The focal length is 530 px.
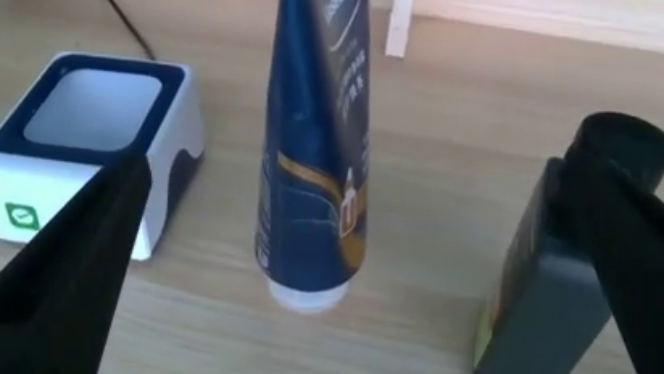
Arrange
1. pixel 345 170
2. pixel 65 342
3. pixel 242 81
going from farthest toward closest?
1. pixel 242 81
2. pixel 345 170
3. pixel 65 342

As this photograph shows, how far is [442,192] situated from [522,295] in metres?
0.161

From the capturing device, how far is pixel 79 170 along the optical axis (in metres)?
0.266

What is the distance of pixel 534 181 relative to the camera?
377 mm

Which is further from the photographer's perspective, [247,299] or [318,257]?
[247,299]

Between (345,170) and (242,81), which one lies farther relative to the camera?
(242,81)

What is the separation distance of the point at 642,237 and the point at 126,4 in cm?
55.8

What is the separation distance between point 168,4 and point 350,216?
420 millimetres

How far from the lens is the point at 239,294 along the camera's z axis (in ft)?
0.939

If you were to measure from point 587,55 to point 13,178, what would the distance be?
0.493 metres

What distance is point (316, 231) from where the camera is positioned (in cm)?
22.0

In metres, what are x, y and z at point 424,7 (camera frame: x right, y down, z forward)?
(0.094, -0.183, 0.537)

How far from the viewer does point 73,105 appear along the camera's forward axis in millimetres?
303

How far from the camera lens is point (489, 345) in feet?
0.769

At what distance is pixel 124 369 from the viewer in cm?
25.0

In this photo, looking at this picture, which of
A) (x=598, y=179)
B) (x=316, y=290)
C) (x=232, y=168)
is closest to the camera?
(x=598, y=179)

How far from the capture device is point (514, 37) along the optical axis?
20.70 inches

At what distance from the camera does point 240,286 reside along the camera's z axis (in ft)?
0.951

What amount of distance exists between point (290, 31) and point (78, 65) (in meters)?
0.217

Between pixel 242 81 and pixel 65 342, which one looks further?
pixel 242 81

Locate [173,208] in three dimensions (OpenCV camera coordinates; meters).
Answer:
(-0.097, 0.014, 0.318)

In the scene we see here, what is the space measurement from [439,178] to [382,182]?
1.64 inches

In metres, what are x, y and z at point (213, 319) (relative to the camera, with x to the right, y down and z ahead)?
(-0.062, 0.070, 0.273)
